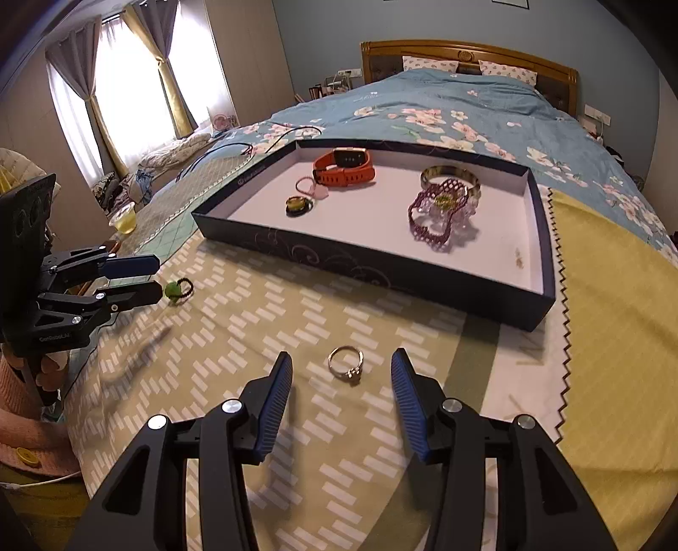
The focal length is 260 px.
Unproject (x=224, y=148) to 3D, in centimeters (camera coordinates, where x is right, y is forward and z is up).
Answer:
(-43.1, 79.0, 53.7)

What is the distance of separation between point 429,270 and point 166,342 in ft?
0.613

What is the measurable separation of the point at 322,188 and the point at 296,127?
2.792 feet

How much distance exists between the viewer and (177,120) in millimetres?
1660

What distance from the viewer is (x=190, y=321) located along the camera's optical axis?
0.563 ft

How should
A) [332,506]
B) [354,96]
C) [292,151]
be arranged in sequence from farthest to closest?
[354,96], [292,151], [332,506]

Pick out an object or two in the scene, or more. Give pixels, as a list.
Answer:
- yellow cloth (614, 305)
- green ring (178, 290)
- silver ring (346, 363)

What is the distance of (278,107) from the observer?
219.4 centimetres

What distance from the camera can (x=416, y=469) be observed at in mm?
94

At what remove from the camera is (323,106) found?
1014 millimetres

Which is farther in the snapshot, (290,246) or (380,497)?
(290,246)

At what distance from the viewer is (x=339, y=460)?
4.03 inches

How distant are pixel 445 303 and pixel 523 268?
74mm

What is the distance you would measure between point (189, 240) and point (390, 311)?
22.4cm

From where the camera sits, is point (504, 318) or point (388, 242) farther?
point (388, 242)

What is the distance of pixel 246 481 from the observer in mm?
98

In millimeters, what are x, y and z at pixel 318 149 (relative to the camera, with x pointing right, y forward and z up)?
(-29, 307, 191)

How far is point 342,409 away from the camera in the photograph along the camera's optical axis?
0.119 metres
